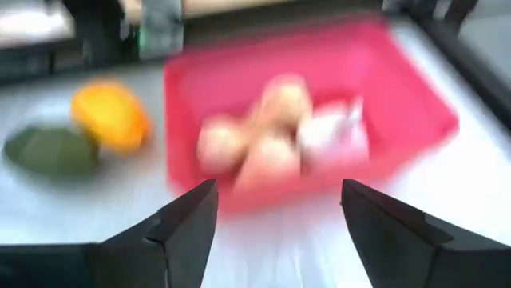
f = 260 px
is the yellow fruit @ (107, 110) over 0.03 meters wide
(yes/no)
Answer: Yes
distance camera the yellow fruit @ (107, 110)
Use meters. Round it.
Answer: 0.20
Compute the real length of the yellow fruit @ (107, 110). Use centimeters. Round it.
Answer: 6
